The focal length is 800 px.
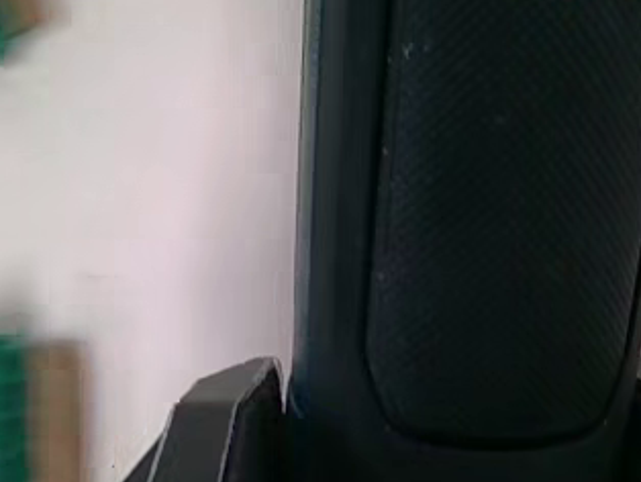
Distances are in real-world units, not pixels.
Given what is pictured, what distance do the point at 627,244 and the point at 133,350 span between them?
95 mm

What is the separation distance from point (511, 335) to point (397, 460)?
0.015 m

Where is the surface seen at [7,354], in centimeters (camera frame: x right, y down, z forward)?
(-5.5, 2.0, 14.2)

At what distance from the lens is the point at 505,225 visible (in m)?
0.066

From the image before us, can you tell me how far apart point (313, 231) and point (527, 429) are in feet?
0.086

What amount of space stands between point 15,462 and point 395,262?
0.330ft

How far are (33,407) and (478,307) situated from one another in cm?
10.2

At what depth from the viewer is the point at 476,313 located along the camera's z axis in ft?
0.220

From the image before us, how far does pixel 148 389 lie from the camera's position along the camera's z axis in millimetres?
139

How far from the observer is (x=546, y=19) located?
0.063m

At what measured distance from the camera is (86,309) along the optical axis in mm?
144

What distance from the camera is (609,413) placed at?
0.071 m

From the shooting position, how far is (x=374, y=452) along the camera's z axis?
71mm

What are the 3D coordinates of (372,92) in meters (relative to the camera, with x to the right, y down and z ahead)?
(0.004, -0.012, 0.068)

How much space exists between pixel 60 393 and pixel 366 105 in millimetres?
98

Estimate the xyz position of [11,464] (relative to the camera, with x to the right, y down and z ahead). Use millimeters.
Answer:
(-54, 39, 140)

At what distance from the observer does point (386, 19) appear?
6.6 cm

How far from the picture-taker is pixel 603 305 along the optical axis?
6.8 cm
